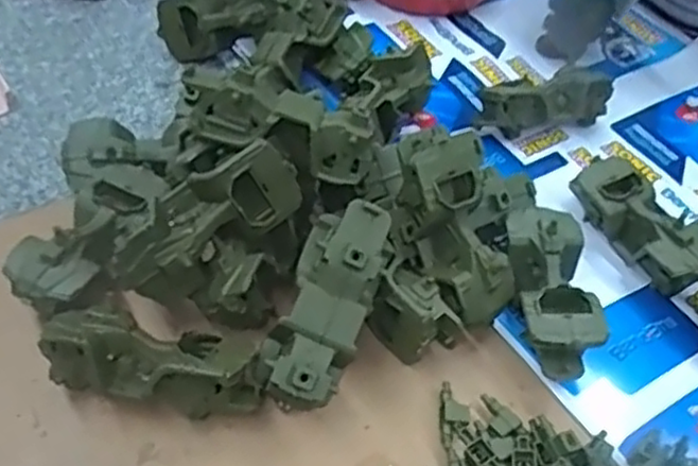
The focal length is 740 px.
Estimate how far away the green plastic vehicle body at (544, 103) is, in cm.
92.3
